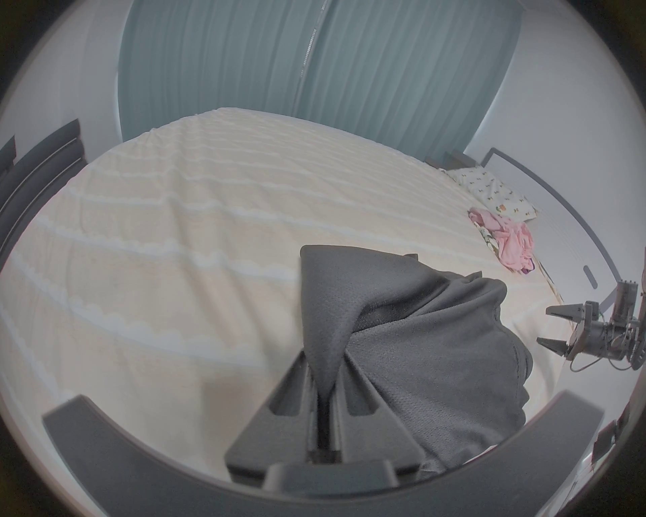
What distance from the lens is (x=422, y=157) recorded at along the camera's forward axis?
54.91 inches

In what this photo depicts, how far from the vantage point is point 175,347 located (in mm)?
86

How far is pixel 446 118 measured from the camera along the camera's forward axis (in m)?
1.079

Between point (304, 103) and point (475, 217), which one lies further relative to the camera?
point (304, 103)

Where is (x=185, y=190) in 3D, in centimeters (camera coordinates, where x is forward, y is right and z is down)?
(18.6, -18.1, -9.1)

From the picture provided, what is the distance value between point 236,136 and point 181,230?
1.307 feet

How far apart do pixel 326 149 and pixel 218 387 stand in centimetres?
56.8

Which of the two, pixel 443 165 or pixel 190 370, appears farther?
pixel 443 165

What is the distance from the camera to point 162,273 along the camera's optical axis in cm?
11.3

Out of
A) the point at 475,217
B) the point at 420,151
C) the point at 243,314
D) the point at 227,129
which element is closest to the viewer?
the point at 243,314

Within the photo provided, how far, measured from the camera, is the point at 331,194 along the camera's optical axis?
0.281m

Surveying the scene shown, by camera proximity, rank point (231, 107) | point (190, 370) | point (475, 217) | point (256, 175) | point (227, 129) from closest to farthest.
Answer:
point (190, 370), point (256, 175), point (227, 129), point (475, 217), point (231, 107)

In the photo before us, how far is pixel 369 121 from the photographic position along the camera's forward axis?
1.139m

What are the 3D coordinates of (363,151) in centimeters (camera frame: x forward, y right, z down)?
(62.6, 16.5, -43.3)

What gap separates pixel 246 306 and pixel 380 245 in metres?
0.178

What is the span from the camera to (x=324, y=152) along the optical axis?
446 mm

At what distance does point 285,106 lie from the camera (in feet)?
3.346

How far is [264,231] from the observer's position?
180 millimetres

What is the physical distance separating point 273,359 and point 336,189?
0.913 feet

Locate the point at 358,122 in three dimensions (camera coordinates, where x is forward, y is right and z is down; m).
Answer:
(1.143, 0.281, -1.077)

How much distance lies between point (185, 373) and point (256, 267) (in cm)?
9.9

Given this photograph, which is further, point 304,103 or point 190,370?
point 304,103

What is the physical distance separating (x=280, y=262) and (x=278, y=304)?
0.043 m
